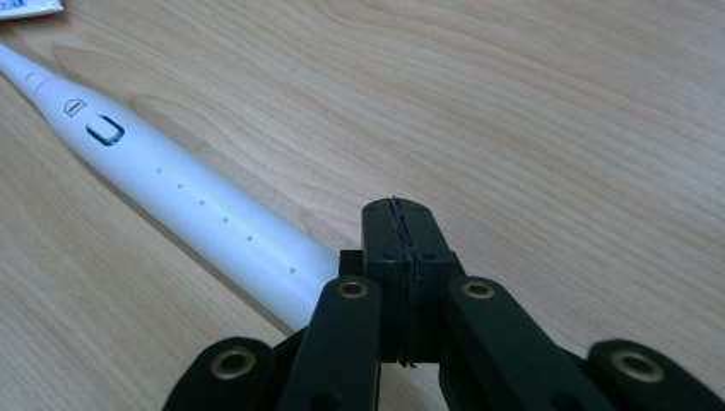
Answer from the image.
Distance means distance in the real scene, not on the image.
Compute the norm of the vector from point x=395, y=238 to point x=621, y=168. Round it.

4 in

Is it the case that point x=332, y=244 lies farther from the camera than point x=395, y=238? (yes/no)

yes

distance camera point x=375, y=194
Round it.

6 in

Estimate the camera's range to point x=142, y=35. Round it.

7 in

